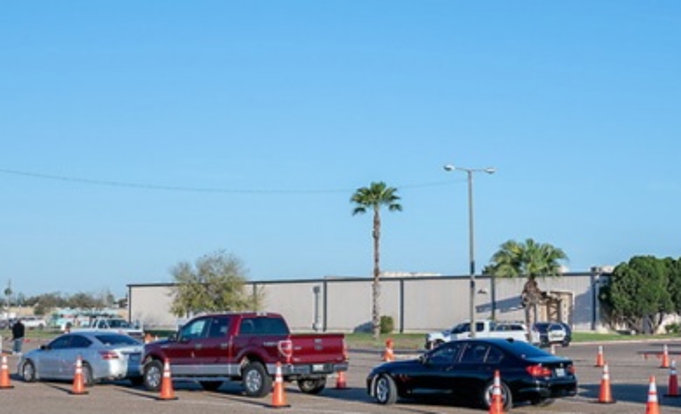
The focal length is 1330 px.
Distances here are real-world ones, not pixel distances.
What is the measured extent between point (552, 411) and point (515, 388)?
793mm

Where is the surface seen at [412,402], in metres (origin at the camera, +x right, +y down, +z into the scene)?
(1.45, 3.88, 26.38)

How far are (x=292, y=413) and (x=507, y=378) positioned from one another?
397cm

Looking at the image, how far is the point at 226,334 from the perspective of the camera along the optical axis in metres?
29.8

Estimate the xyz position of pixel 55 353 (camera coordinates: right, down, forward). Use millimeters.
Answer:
(-7141, 3700, 34464)

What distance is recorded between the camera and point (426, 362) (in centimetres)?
2578

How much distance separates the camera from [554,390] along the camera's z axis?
2436 cm

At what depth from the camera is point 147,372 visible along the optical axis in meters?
31.3

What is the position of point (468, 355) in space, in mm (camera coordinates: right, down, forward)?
(2452, 2834, 25225)

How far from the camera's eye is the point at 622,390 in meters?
30.6

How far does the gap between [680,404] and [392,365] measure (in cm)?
584

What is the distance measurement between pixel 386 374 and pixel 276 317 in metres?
5.76

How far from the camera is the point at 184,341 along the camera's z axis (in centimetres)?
3037

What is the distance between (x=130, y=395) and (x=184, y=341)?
1649 millimetres

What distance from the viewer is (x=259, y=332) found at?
29754mm

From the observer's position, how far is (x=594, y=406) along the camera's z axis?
25.5 meters

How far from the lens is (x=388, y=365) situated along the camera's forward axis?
86.5 ft
